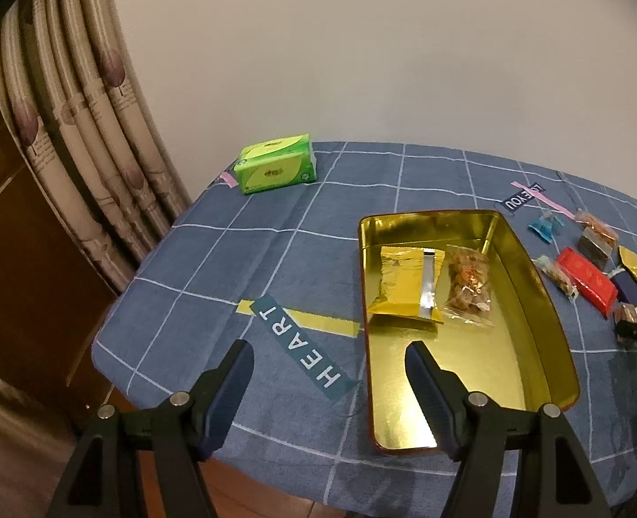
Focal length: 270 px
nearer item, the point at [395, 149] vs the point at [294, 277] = point at [294, 277]
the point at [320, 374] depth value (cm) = 23
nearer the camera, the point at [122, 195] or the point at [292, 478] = point at [292, 478]
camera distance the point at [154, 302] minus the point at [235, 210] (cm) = -11
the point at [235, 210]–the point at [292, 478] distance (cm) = 39
